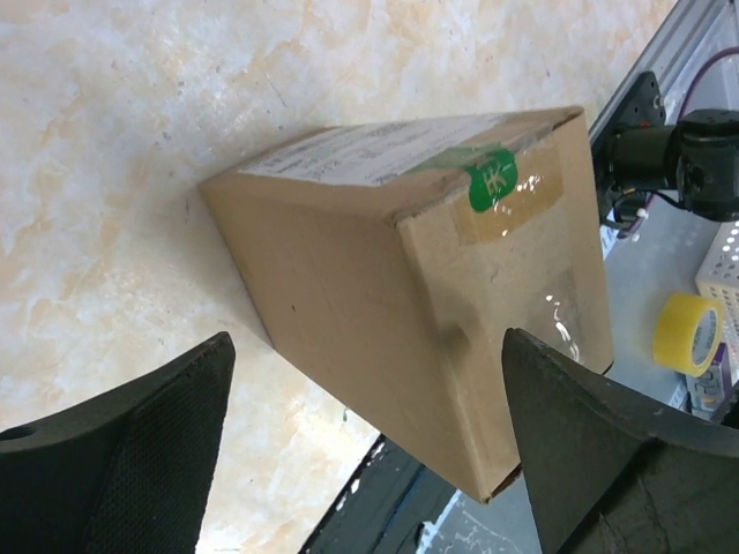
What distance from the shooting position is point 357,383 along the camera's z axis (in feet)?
0.73

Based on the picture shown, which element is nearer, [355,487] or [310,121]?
[310,121]

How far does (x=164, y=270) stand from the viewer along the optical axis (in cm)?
27.4

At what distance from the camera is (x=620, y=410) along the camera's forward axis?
8.7 cm

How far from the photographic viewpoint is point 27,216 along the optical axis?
0.758 feet

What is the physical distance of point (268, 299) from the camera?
10.76 inches

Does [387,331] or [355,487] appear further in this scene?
[355,487]

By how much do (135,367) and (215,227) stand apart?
0.292 feet

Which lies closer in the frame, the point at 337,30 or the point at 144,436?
the point at 144,436

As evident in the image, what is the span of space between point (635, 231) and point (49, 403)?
58.5cm

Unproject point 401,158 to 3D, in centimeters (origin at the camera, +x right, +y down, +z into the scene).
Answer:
(1.1, -4.3, 18.0)

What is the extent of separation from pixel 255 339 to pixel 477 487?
7.13 inches

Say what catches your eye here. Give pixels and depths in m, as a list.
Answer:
- tabletop (46, 127): 0.229 m
- small box (381, 301): 0.165 m

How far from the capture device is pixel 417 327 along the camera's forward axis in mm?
153

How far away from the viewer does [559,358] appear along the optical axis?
0.12 metres

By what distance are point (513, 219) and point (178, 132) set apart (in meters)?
0.19

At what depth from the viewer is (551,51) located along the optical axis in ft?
1.43

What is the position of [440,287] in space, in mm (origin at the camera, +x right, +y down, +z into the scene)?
(21, 3, 146)
